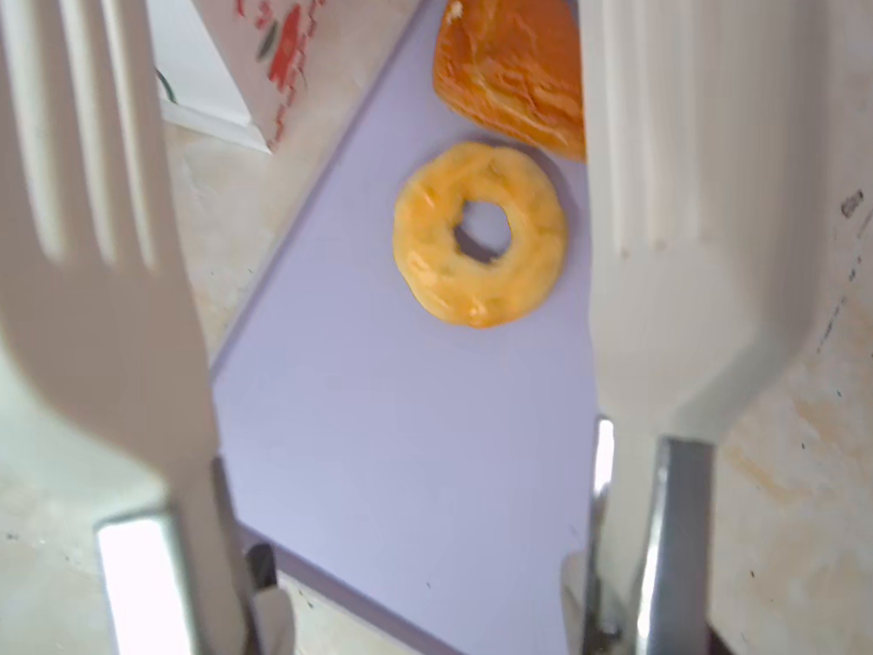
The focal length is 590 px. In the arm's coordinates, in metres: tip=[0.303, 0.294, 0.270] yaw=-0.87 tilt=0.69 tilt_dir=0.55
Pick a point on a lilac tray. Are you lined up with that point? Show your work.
Lilac tray: at (405, 429)
Spot straight below the gripper: (379, 435)
Gap right in the picture ≈ 0.015 m
Gap up in the picture ≈ 0.003 m
Picture right, in the arm's axes = (cos(yaw), sin(yaw)) = (cos(-0.87), sin(-0.87)) = (0.645, -0.764)
Picture up, in the arm's axes = (-sin(yaw), cos(yaw)) = (0.764, 0.645)
Move = gap right × picture right + gap up × picture up = 0.015 × (0.645, -0.764) + 0.003 × (0.764, 0.645) = (0.012, -0.010) m
New position = tip + move = (0.303, 0.294) + (0.012, -0.010) = (0.315, 0.284) m
Distance to move = √(0.012² + (-0.010)²) = 0.016 m
Lined up (within 0.02 m)? 0.016 < 0.02, so yes
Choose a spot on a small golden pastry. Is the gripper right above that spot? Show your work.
Small golden pastry: at (468, 292)
Spot straight below the gripper: (379, 435)
Gap right in the picture ≈ 0.049 m
Gap up in the picture ≈ 0.075 m
Picture right, in the arm's axes = (cos(yaw), sin(yaw)) = (cos(-0.87), sin(-0.87)) = (0.645, -0.764)
Picture up, in the arm's axes = (-sin(yaw), cos(yaw)) = (0.764, 0.645)
Move = gap right × picture right + gap up × picture up = 0.049 × (0.645, -0.764) + 0.075 × (0.764, 0.645) = (0.089, 0.011) m
New position = tip + move = (0.303, 0.294) + (0.089, 0.011) = (0.392, 0.305) m
Distance to move = √(0.089² + 0.011²) = 0.090 m
Lined up (within 0.02 m)? 0.090 ≥ 0.02, so no
